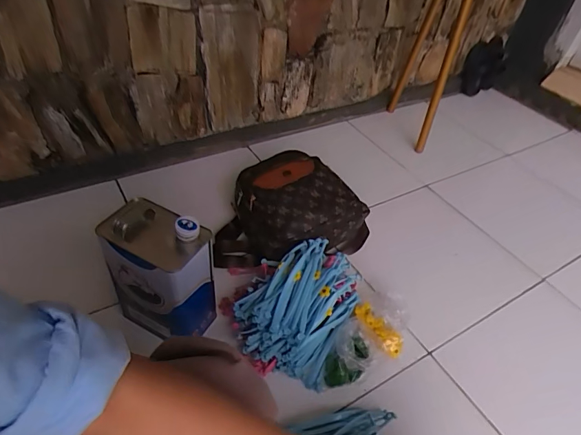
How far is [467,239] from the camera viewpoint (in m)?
1.044

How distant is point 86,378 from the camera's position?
24.9 cm

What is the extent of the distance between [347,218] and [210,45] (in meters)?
0.539

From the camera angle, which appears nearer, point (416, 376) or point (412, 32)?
point (416, 376)

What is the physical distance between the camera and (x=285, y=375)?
732mm

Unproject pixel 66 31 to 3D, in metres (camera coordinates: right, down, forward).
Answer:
(-0.444, -0.369, 0.798)

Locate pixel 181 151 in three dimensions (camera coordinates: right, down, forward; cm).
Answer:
(-29.6, -18.0, 109.0)

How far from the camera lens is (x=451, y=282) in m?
0.938

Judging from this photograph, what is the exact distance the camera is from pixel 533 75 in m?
1.529

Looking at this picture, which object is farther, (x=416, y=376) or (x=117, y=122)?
(x=117, y=122)

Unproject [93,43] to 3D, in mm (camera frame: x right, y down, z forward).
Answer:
(-408, -363, 836)

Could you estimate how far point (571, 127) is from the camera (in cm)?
145.4

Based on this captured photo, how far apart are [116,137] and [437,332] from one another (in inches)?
34.00

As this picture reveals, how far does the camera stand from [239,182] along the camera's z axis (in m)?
0.952

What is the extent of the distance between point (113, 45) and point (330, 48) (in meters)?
0.582

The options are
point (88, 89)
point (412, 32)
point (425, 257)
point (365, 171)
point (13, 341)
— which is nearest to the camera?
point (13, 341)

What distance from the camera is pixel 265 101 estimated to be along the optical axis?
116.4cm

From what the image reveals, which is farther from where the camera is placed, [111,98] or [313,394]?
[111,98]

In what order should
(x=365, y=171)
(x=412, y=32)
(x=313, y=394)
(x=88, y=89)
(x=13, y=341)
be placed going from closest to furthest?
(x=13, y=341), (x=313, y=394), (x=88, y=89), (x=365, y=171), (x=412, y=32)

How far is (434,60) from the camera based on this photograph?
1.438 m

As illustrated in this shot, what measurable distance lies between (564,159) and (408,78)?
1.883ft

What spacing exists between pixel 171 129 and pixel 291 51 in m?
0.396

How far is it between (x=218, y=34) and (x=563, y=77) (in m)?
1.282
